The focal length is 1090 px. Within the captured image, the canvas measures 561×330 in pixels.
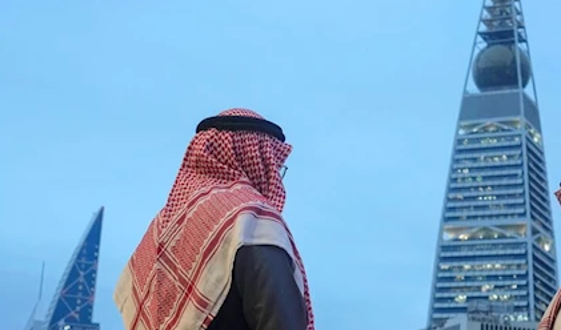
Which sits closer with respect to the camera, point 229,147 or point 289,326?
point 289,326

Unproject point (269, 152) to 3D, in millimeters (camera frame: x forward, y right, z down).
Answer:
(3074, -30, -36)

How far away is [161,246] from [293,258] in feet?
1.67

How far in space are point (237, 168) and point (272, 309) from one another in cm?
62

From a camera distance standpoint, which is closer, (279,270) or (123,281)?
(279,270)

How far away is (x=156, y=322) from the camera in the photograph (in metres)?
2.93

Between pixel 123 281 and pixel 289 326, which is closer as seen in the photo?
pixel 289 326

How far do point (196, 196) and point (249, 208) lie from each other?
0.28 metres

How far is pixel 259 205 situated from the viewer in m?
2.82

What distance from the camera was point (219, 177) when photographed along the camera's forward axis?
310 cm

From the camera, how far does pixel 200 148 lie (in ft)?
10.3

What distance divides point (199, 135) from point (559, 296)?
2014mm

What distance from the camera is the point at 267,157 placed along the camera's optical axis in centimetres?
308

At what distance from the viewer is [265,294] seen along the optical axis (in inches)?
102

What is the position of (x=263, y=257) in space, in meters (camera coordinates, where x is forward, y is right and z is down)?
(2.67, -0.04, 0.23)

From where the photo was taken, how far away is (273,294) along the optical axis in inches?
102

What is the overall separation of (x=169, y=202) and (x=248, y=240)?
21.6 inches

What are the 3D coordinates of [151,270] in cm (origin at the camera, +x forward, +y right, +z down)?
(309, -37, 30)

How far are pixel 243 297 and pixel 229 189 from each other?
0.38m

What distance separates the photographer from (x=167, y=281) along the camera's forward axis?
296cm

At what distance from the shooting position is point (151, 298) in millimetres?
3015
